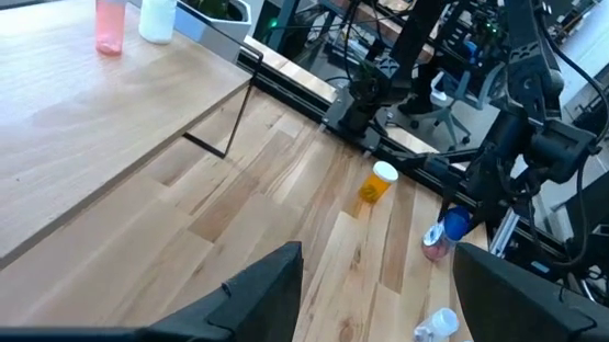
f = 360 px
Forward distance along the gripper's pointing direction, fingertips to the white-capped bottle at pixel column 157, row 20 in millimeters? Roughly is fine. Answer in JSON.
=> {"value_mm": 342}
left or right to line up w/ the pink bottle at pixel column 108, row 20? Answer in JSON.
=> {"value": "left"}
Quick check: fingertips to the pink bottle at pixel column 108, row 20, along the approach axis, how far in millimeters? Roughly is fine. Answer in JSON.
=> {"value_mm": 278}
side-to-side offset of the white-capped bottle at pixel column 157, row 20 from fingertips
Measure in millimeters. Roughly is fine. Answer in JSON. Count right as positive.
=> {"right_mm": -231}
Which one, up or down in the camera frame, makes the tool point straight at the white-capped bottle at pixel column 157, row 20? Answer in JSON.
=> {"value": "up"}
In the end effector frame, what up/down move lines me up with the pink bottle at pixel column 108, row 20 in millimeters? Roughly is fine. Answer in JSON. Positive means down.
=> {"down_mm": -101}
